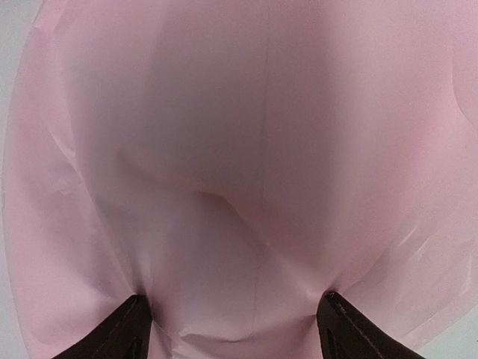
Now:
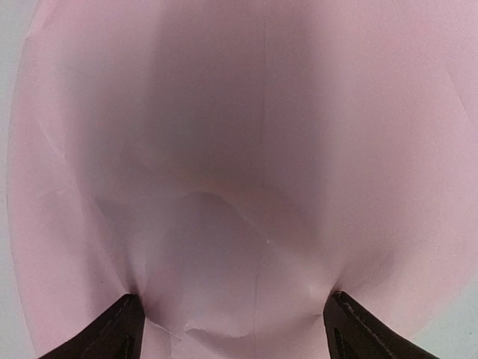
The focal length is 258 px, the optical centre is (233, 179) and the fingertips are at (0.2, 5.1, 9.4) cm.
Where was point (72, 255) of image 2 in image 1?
[75, 254]
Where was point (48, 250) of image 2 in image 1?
[48, 251]
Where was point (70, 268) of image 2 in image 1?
[73, 268]
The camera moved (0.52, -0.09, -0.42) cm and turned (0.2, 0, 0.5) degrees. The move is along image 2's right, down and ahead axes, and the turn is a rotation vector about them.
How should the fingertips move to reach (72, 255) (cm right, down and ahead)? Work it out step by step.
In image 1: (75, 254)
Lens distortion: too large to triangulate
Estimated depth: about 10.2 cm
Right of the camera: about -7.6 cm
Down from the camera: about 3.6 cm
Offset = (right, down, depth) - fingertips = (-7.6, 3.6, 10.2) - (0.2, 5.1, 9.4) = (-7.8, -1.5, 0.8) cm
Would the fingertips close on that exact spot? no
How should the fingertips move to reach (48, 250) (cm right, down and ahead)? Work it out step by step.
In image 1: (48, 251)
Lens distortion: too large to triangulate
Estimated depth: about 10.2 cm
Right of the camera: about -9.2 cm
Down from the camera: about 3.5 cm
Offset = (right, down, depth) - fingertips = (-9.2, 3.5, 10.2) - (0.2, 5.1, 9.4) = (-9.4, -1.6, 0.8) cm
Would the fingertips close on that exact spot? no
